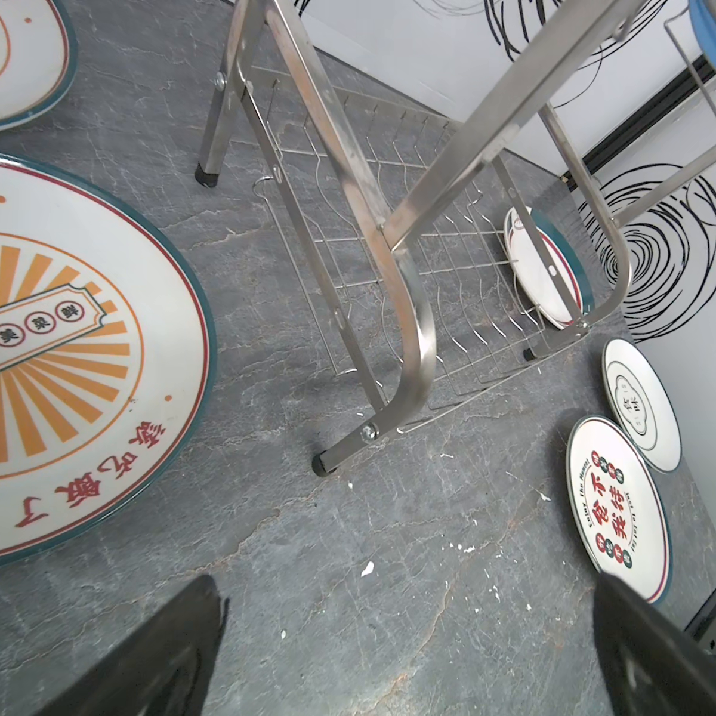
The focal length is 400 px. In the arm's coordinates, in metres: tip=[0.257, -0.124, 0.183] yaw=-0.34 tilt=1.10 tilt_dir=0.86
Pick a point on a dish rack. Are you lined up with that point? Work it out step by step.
Dish rack: pixel (407, 262)
Where the gripper would land, going straight down: (218, 603)
Offset right in the picture ≈ 0.018 m
Offset up in the picture ≈ 0.126 m
Picture right, in the arm's axes = (cos(yaw), sin(yaw)) = (cos(-0.34), sin(-0.34)) = (0.943, -0.333)
Picture up, in the arm's axes = (-sin(yaw), cos(yaw)) = (0.333, 0.943)
Move = offset right × picture right + offset up × picture up = 0.018 × (0.943, -0.333) + 0.126 × (0.333, 0.943) = (0.059, 0.113) m
New position = tip + move = (0.257, -0.124) + (0.059, 0.113) = (0.316, -0.011) m
Length of the move = √(0.059² + 0.113²) = 0.127 m
Lined up (within 0.02 m)? 0.127 ≥ 0.02, so no
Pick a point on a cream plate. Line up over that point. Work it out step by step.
Cream plate: pixel (28, 334)
Where the gripper would land, going straight down: (218, 603)
Offset right in the picture ≈ -0.120 m
Offset up in the picture ≈ 0.115 m
Picture right, in the arm's axes = (cos(yaw), sin(yaw)) = (cos(-0.34), sin(-0.34)) = (0.943, -0.333)
Picture up, in the arm's axes = (-sin(yaw), cos(yaw)) = (0.333, 0.943)
Move = offset right × picture right + offset up × picture up = -0.120 × (0.943, -0.333) + 0.115 × (0.333, 0.943) = (-0.075, 0.148) m
New position = tip + move = (0.257, -0.124) + (-0.075, 0.148) = (0.182, 0.024) m
Length of the move = √((-0.075)² + 0.148²) = 0.166 m
Lined up to begin with (within 0.02 m)? 0.166 ≥ 0.02, so no
